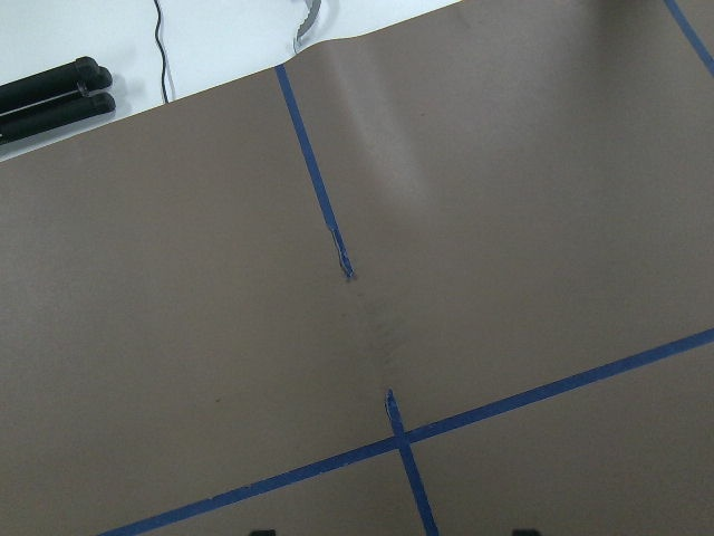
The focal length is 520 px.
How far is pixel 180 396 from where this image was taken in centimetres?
46.5

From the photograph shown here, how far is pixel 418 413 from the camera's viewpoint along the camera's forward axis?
17.21 inches

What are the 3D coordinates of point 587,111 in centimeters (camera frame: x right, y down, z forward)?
(22.2, -15.5, 50.2)

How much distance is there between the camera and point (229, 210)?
516mm

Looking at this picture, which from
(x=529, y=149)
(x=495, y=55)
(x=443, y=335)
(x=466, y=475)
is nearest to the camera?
(x=466, y=475)

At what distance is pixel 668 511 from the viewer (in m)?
0.393

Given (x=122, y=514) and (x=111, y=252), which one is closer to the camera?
(x=122, y=514)

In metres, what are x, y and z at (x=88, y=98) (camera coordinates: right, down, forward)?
(-0.346, -0.221, 0.666)

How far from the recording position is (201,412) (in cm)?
45.9

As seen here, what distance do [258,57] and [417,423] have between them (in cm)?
50.1

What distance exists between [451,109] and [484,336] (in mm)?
230

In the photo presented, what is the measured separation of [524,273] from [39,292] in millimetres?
466

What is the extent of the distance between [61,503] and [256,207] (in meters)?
0.314

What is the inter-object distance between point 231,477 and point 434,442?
0.570 ft

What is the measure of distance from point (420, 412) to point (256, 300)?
18.0cm

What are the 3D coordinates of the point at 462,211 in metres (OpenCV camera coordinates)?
(0.098, -0.056, 0.486)

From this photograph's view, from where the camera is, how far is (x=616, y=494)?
15.80 inches

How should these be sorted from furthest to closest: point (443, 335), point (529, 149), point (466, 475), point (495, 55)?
1. point (495, 55)
2. point (529, 149)
3. point (443, 335)
4. point (466, 475)

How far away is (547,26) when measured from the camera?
0.535 meters

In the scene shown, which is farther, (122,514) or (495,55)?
(495,55)

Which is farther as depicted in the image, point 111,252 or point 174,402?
point 111,252

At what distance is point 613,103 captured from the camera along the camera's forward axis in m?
0.501

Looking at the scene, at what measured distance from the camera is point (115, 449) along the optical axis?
0.458m
